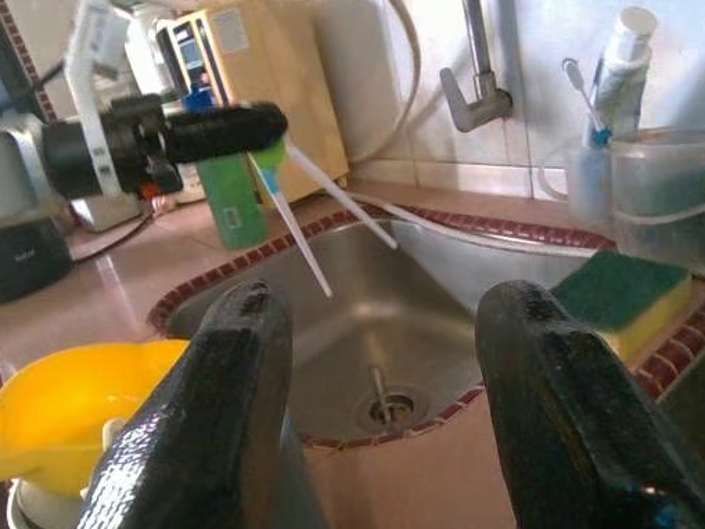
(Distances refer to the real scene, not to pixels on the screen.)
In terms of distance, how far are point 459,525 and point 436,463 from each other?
1.73 inches

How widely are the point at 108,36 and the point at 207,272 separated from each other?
0.403 m

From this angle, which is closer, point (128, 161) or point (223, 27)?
point (128, 161)

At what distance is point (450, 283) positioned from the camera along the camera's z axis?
685 mm

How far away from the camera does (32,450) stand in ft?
0.878

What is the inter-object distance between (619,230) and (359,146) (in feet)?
1.617

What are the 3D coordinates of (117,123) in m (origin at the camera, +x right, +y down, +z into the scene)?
(-0.133, -0.080, 0.314)

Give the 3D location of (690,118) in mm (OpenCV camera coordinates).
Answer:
(287, -124, 475)

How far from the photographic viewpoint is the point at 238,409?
0.063 metres

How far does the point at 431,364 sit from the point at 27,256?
572 millimetres

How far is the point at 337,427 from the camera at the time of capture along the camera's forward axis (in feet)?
2.042

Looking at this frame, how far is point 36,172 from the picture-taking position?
309mm

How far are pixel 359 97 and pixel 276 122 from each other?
48.4 centimetres

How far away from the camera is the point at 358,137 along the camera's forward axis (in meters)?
0.852

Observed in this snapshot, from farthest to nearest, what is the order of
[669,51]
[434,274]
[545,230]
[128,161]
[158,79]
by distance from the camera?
1. [158,79]
2. [434,274]
3. [545,230]
4. [669,51]
5. [128,161]

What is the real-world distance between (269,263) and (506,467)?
636 mm

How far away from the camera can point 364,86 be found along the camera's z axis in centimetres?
79.3

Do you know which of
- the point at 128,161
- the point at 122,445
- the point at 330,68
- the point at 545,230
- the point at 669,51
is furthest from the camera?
the point at 330,68

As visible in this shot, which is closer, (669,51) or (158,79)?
(669,51)

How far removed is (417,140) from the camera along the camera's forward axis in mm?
754

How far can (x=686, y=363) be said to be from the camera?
0.345 m

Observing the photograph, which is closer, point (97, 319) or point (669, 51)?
point (669, 51)

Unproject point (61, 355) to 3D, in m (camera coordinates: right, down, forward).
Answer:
(-0.185, 0.058, 0.350)
